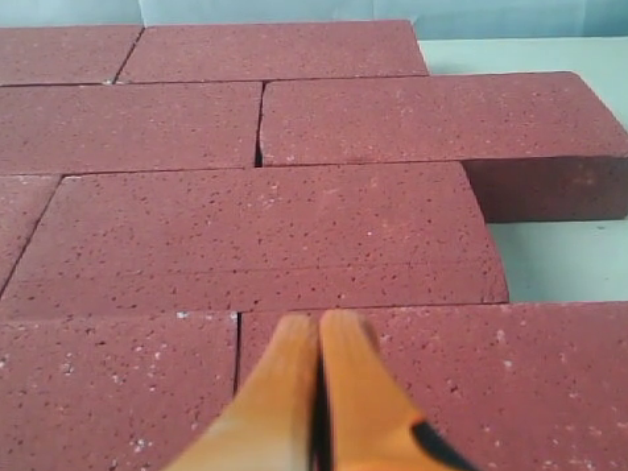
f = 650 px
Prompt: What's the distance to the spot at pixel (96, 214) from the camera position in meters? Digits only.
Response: 0.357

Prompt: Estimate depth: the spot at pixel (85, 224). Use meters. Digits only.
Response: 0.350

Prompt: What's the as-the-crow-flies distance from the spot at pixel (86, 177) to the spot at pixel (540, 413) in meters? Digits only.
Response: 0.275

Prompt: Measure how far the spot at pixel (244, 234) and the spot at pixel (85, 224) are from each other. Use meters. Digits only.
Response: 0.086

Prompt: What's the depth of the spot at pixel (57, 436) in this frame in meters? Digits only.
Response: 0.251

